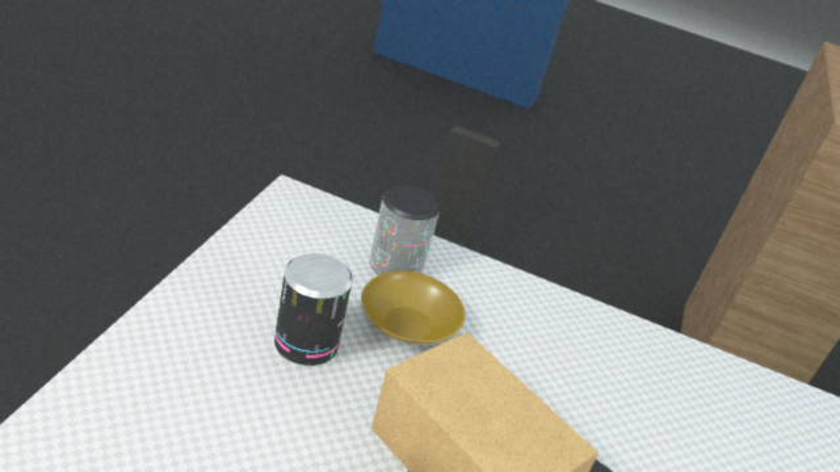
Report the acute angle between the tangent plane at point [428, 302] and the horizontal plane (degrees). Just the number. 37
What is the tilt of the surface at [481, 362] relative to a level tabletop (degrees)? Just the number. 0
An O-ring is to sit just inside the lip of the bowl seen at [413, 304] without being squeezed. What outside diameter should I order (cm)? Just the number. 12.2
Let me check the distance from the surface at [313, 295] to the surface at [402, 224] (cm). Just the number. 19.8
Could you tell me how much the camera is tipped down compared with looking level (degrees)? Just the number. 35
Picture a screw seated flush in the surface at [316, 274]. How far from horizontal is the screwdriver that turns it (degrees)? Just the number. 90
